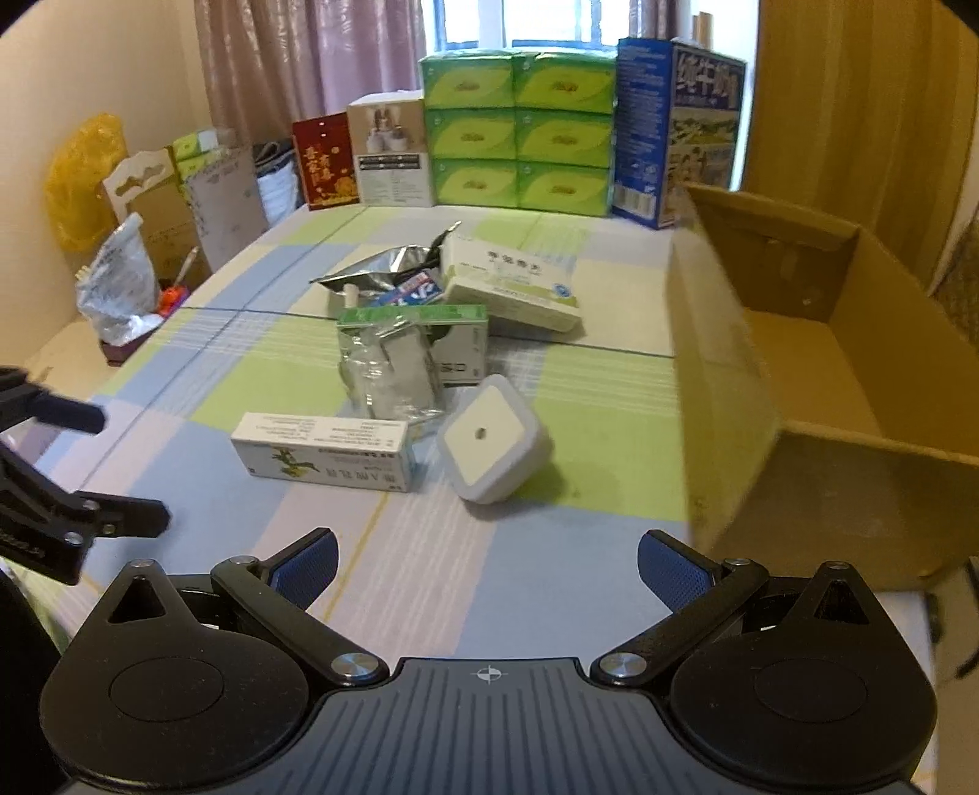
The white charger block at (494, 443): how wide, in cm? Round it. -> 7
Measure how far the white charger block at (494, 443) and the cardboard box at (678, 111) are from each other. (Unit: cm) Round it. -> 52
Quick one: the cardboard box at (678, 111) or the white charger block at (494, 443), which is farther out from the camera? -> cardboard box
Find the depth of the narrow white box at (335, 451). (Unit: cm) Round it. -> 28
